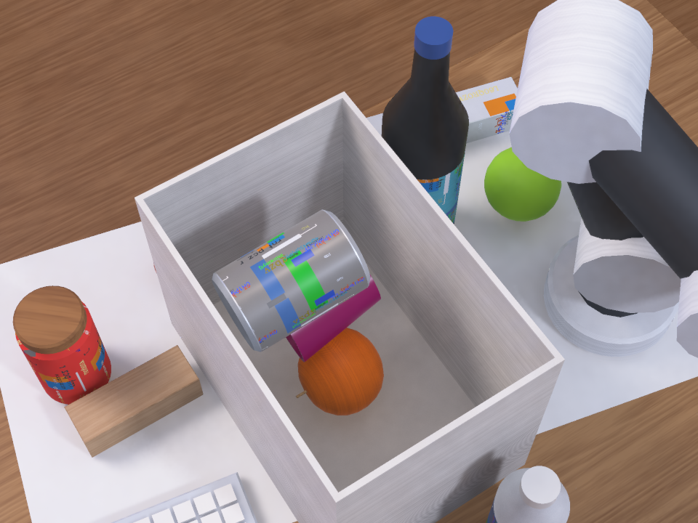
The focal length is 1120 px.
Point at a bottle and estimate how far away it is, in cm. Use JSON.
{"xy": [531, 498], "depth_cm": 85.2}
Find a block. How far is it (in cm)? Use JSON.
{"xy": [134, 400], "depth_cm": 101.1}
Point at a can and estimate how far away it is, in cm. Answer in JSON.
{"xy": [291, 280], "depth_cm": 87.5}
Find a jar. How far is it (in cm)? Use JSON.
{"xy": [61, 343], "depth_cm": 94.7}
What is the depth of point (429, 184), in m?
1.00
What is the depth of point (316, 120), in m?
0.96
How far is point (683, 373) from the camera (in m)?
1.06
